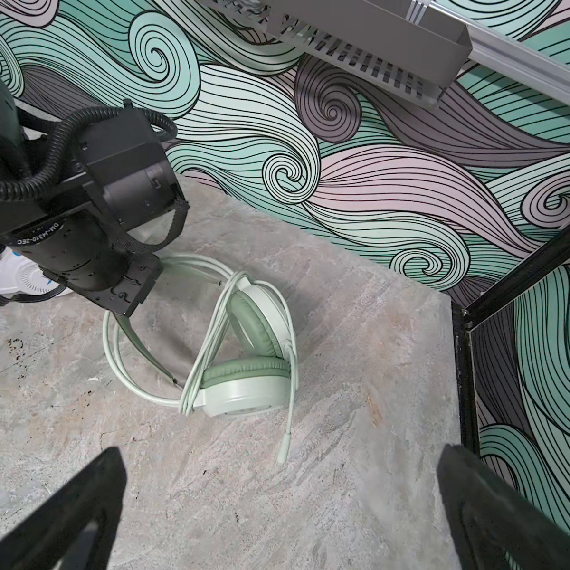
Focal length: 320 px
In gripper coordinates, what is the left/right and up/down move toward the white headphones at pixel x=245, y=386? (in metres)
left 0.031 m; down 0.129 m
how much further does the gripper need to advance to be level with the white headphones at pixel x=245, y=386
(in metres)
approximately 0.163 m
